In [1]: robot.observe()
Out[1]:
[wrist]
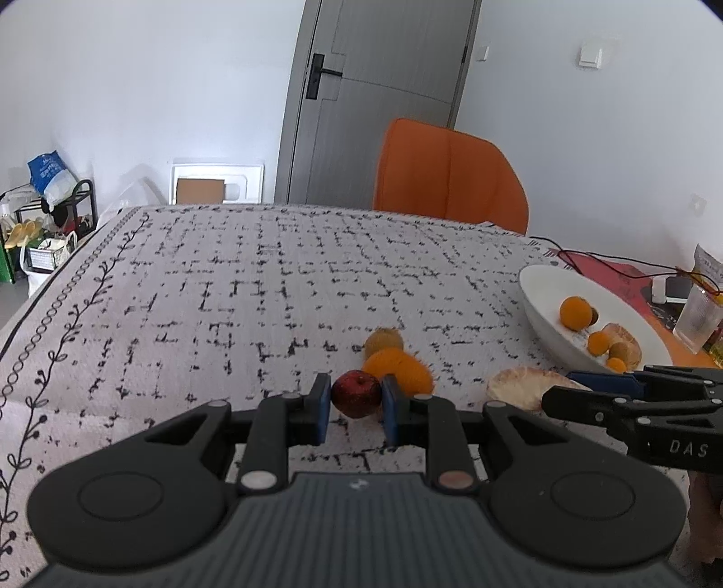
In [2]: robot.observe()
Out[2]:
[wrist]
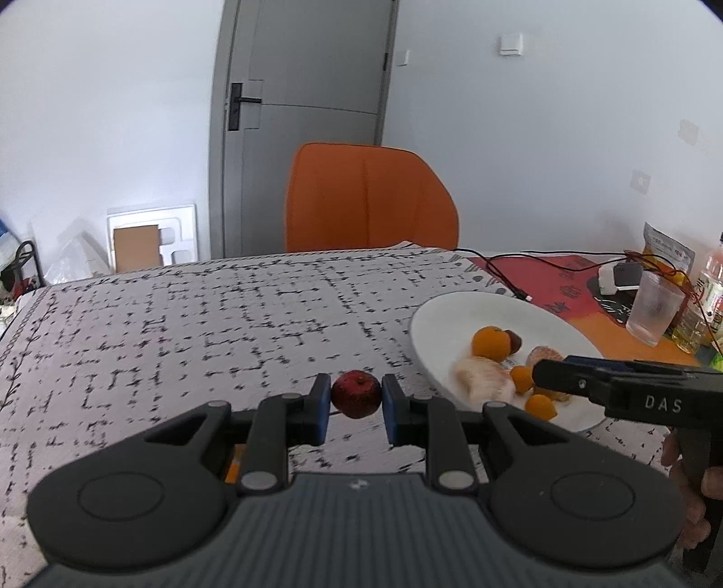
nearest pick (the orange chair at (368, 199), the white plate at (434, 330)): white plate
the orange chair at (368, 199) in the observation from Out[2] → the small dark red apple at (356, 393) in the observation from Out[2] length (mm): 729
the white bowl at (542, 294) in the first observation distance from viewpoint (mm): 332
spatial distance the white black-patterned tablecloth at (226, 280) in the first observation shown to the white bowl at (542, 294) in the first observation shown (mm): 322
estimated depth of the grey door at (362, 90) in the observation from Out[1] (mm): 1394
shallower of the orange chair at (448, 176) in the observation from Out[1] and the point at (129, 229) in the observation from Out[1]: point at (129, 229) in the observation from Out[1]
